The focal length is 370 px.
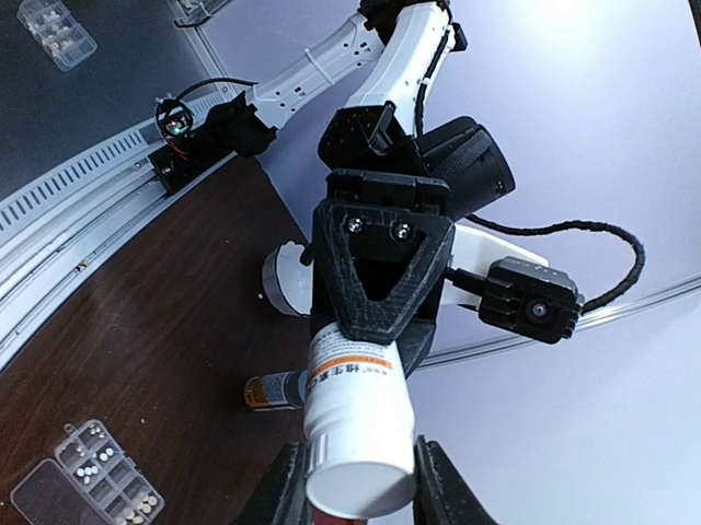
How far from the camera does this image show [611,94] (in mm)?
538

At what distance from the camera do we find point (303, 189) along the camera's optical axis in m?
0.786

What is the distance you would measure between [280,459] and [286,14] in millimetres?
721

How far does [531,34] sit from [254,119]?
495 mm

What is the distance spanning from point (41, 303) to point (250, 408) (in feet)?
1.066

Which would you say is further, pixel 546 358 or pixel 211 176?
pixel 546 358

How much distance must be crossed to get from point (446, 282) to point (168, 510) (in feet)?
1.337

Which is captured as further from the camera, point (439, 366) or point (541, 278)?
point (439, 366)

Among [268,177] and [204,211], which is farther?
[268,177]

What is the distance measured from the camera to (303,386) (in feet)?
1.512

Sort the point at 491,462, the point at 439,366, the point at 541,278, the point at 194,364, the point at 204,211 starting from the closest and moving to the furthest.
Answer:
the point at 541,278
the point at 194,364
the point at 204,211
the point at 491,462
the point at 439,366

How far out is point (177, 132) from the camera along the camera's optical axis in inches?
20.31

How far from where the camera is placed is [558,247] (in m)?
0.749

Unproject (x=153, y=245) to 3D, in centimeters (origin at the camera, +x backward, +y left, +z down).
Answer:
(-44.0, 26.5, -1.9)

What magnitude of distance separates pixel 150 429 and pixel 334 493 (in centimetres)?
38.6

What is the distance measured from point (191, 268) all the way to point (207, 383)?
0.527 ft

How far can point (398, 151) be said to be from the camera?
281 millimetres

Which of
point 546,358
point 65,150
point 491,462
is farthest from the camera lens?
point 546,358

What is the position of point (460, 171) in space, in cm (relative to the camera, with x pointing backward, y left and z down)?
(-24.2, -7.1, -6.0)

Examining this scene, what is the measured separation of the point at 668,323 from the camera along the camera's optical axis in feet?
2.258

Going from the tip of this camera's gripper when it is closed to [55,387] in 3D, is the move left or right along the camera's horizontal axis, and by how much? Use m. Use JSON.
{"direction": "left", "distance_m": 0.302}

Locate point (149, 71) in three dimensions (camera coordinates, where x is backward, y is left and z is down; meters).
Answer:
(-0.482, 0.332, -0.303)

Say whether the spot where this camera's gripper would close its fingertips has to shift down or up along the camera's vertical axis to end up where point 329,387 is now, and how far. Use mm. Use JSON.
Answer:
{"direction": "up", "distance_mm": 19}

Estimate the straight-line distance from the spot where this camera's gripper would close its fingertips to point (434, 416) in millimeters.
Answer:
860

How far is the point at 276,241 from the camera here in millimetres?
691

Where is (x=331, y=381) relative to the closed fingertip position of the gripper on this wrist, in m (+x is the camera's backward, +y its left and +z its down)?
(-0.008, 0.008, -0.021)

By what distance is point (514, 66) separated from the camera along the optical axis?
56.2cm
